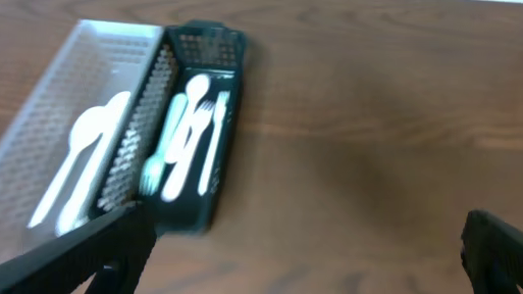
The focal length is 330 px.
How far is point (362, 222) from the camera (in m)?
0.433
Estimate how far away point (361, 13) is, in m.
0.649
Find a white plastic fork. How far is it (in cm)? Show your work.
Position in the image: (201, 117)
Endpoints: (166, 202), (208, 101)
Span in the image = sqrt((208 - 166)^2 + (202 - 101)^2) = 109 px
Physical span ≈ 15.8 cm
Distance = focal length * physical span / span in the image = 330 * 15.8 / 109 = 47.8 cm
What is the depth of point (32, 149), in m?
0.411
